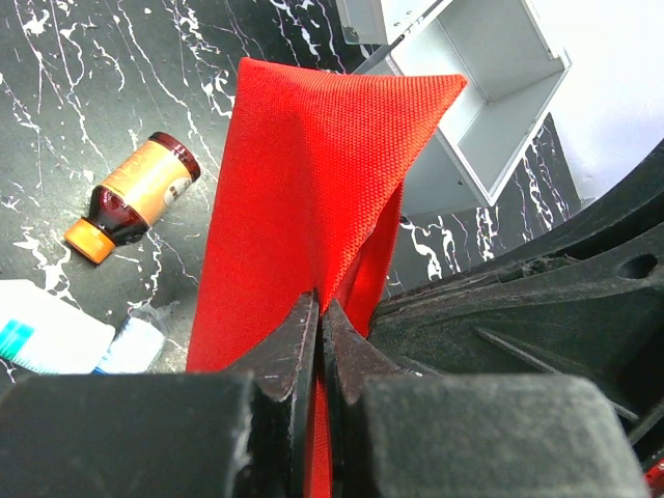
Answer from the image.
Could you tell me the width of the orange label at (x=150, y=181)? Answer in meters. 0.047 meters
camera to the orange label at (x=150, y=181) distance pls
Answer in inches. 10.9 inches
